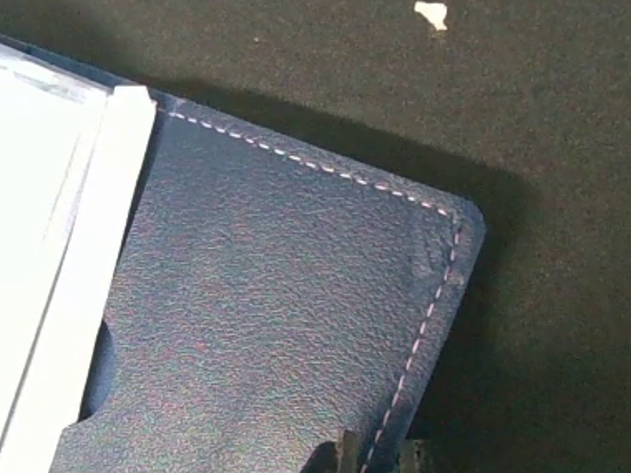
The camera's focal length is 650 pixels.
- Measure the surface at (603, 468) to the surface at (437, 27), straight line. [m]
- approx 0.078 meters
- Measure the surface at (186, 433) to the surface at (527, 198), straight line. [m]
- approx 0.069 meters
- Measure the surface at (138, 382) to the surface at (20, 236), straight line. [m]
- approx 0.035 meters
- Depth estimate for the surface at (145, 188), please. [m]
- Somewhere near 0.117 meters.
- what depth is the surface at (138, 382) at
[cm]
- Close to 11.4 centimeters.
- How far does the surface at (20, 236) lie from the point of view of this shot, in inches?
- I'd say 4.8 inches.
